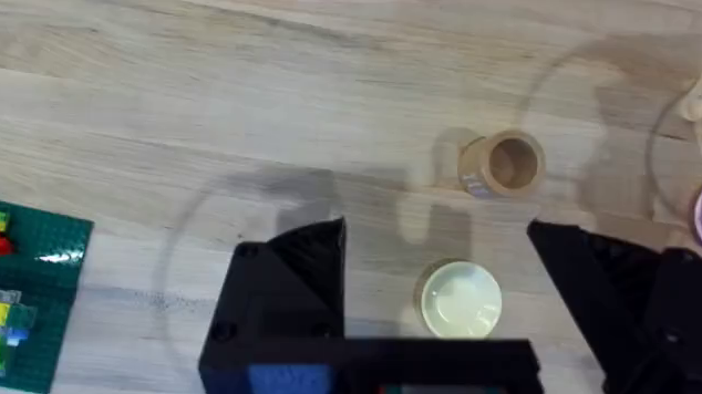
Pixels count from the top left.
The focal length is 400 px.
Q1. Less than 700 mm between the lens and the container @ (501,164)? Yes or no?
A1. yes

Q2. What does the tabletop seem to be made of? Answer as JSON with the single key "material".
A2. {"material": "wood"}

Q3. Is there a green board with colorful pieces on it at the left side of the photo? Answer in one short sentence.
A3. Yes, a green board with colorful pieces is at the left side.

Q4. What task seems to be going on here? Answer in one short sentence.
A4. The gripper seems to be reaching toward small cup-like items on a table, perhaps to pick one up.

